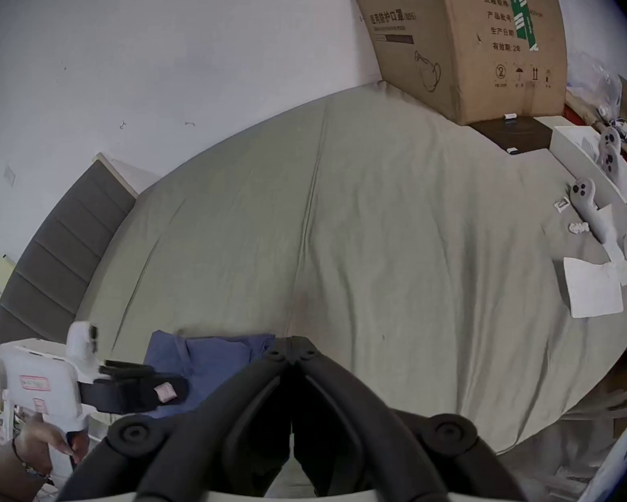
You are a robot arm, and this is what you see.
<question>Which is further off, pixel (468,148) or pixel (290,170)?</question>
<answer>Pixel (290,170)</answer>
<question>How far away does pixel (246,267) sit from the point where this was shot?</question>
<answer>Approximately 38.9 centimeters</answer>
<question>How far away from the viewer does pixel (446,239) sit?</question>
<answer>Approximately 29.6 centimeters</answer>
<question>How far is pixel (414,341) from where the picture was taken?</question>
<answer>Approximately 23.5 centimeters</answer>
